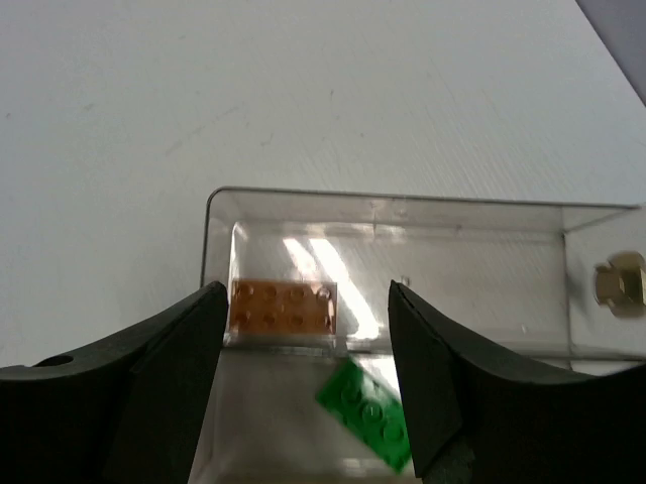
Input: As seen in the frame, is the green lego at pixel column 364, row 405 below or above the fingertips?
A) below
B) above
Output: A
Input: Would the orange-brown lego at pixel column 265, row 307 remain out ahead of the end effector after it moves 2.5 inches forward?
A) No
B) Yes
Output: A
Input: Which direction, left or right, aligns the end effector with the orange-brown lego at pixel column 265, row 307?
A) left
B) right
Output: A
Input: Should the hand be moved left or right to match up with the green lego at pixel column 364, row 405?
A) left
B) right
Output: B
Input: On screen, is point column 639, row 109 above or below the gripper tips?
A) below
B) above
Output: B
